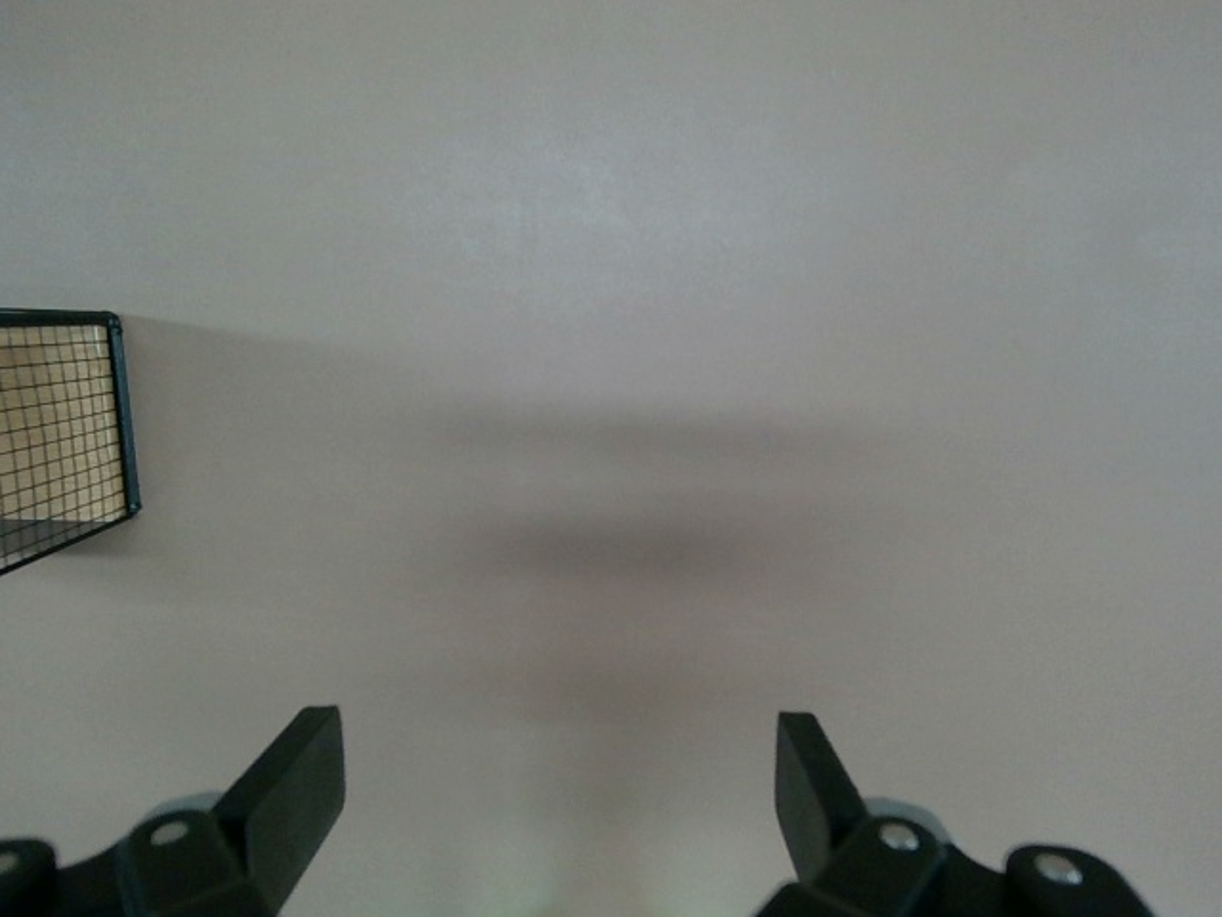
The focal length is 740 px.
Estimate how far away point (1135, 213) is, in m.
0.54
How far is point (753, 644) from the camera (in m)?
0.61
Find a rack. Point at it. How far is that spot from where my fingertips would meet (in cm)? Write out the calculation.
Where the fingertips would meet: at (567, 730), depth ≈ 16.4 cm
Rack: at (67, 430), depth ≈ 52.0 cm
Forward = object depth - fingertip depth = 52.0 - 16.4 = 35.6 cm
Right of the fingertips ≈ -37.9 cm
Down from the fingertips ≈ -8.2 cm
Distance = sqrt(forward^2 + right^2 + down^2) = sqrt(35.6^2 + (-37.9)^2 + (-8.2)^2) = 52.6 cm
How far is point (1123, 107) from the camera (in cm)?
52.3
